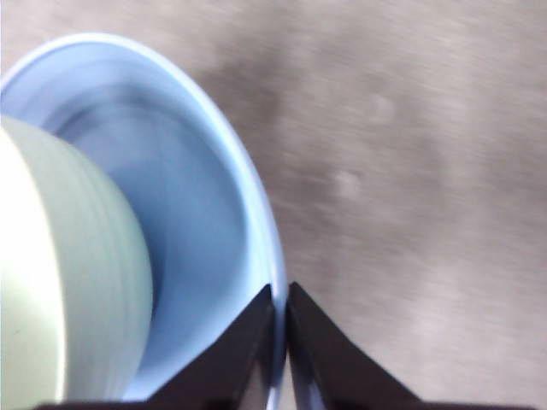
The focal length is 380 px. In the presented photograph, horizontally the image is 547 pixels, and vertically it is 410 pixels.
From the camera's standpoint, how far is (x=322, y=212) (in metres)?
0.21

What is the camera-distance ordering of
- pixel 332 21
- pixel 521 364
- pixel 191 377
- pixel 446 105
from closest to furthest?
pixel 191 377, pixel 521 364, pixel 446 105, pixel 332 21

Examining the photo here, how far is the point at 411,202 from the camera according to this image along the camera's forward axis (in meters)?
0.19

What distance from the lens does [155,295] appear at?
15.4 centimetres

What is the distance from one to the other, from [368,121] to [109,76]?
5.04 inches

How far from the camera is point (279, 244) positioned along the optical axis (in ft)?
0.35

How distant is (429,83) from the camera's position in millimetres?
196

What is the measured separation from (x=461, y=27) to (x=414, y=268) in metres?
0.12

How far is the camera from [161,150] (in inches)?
5.96

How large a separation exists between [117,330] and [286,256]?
120 mm

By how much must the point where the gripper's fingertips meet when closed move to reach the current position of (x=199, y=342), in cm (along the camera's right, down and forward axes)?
(-3.0, 2.1, 1.8)

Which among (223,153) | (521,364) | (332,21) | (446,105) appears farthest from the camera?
(332,21)

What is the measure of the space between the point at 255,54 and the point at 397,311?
0.18 m

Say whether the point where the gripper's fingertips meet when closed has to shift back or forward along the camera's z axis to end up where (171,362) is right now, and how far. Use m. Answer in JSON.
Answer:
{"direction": "forward", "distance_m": 0.023}

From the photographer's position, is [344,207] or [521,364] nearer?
[521,364]

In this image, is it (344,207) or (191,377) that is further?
(344,207)

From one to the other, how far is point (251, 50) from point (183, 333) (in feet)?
0.61

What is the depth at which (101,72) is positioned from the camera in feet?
0.49

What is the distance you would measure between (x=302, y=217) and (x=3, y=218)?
14.3cm

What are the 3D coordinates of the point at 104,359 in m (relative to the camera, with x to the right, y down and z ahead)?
(-0.048, 0.043, 0.107)

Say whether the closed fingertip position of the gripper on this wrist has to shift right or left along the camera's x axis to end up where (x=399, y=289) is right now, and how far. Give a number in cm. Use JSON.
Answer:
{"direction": "right", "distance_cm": 5.7}

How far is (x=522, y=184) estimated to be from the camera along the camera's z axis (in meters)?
0.17

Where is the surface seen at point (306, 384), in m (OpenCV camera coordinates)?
(0.006, 0.042, 0.089)

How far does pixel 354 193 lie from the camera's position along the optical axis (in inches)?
8.10

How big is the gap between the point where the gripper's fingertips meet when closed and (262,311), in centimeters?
2.3

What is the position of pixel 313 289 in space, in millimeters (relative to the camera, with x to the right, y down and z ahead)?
(18, 47, 209)

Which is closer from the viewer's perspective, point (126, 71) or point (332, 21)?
point (126, 71)
